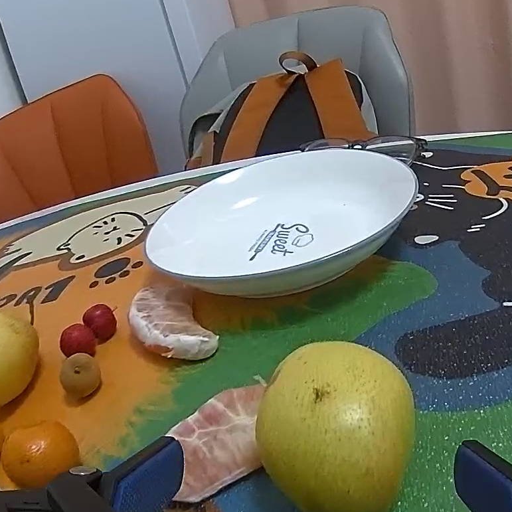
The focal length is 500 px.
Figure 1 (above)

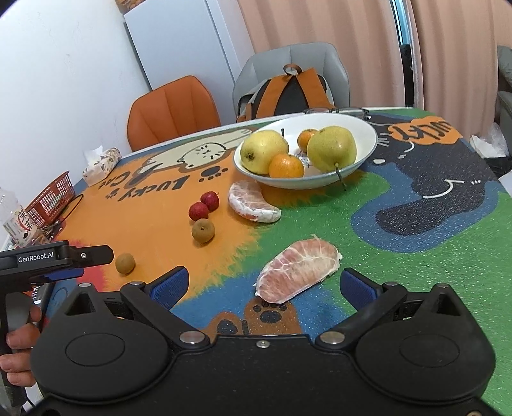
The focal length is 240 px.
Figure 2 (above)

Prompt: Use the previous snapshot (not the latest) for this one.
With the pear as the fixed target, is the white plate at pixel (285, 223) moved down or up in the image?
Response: down

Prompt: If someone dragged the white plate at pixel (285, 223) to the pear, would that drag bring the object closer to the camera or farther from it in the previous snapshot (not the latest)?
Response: closer

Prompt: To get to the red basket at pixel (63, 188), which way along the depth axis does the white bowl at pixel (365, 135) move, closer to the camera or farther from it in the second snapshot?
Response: farther

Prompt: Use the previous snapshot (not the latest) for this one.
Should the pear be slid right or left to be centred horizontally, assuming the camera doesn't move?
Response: left

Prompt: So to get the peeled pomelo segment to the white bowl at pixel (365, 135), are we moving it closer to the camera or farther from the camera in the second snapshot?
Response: farther

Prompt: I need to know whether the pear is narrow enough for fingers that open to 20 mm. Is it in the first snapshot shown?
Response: no

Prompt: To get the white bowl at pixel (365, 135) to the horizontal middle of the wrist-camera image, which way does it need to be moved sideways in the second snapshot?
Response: left

